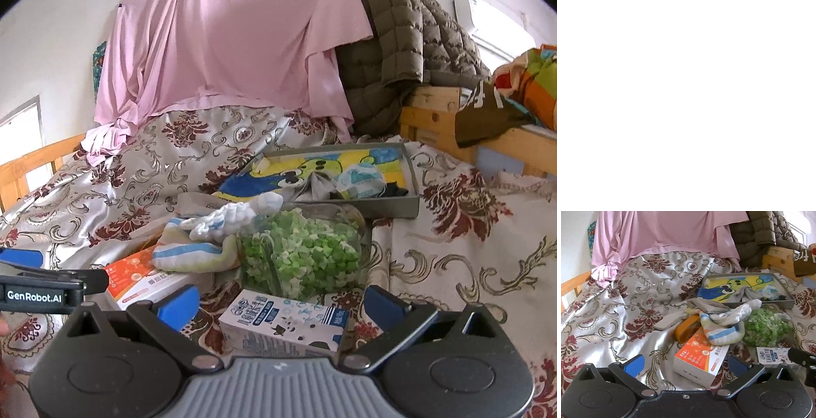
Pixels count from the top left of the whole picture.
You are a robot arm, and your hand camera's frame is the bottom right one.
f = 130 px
| the cartoon cloth near (733, 285) vs the striped blue-and-white sock near (722, 335) farther | The cartoon cloth |
| shallower of the grey tray near (787, 305) and the orange box near (698, 359) | The orange box |
| farther item, the white knobbly sock near (740, 311) vs the pink sheet near (667, 231) | The pink sheet |
| the patterned bedspread near (615, 312) camera depth | 14.0 inches |
| the spot at (708, 271) camera range | 24.6 inches |
| deeper object, the spot at (736, 274) vs the spot at (760, 342) | The spot at (736, 274) |
| camera proximity the spot at (643, 343) vs the spot at (671, 304) | The spot at (643, 343) |
| the spot at (771, 345) z distance from camera | 9.7 inches |
